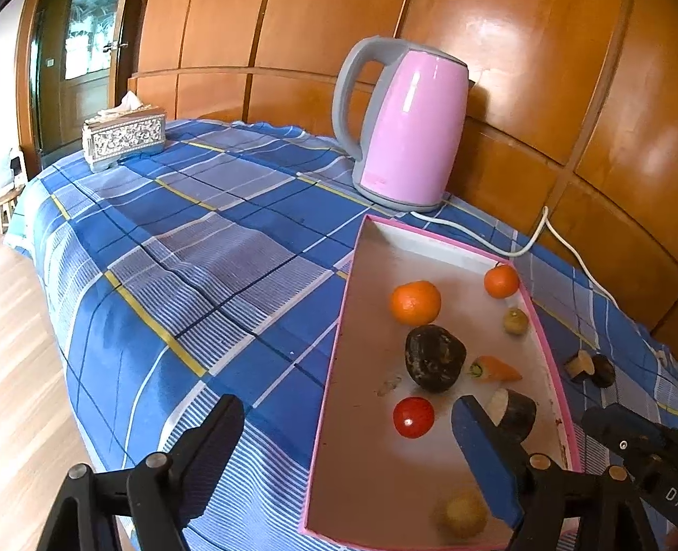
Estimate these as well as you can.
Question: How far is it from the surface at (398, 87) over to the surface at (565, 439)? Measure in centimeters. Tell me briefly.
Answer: That's roughly 41.5 cm.

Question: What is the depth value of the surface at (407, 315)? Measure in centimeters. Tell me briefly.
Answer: Around 22.5 cm.

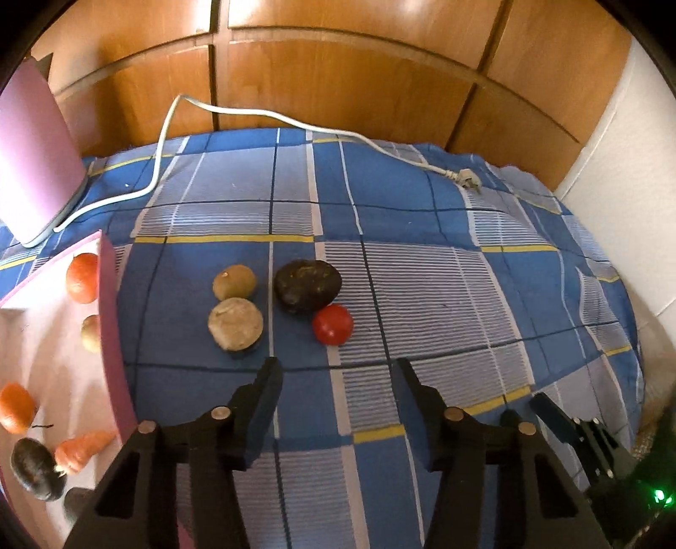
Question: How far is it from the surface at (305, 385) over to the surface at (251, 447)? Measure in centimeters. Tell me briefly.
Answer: That's roughly 8.5 cm.

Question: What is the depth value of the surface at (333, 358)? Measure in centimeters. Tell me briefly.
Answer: Around 16.3 cm.

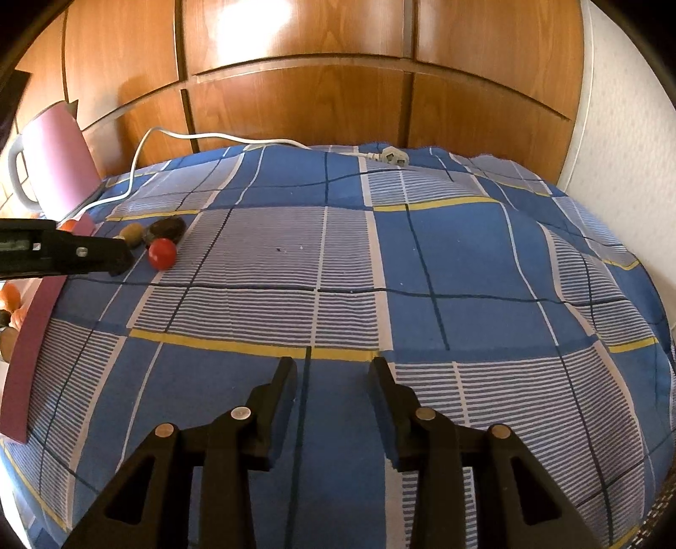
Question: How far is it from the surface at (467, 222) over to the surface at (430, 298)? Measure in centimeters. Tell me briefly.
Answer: That's roughly 9.9 cm.

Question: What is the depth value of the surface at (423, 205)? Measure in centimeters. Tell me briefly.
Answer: Around 22.5 cm.

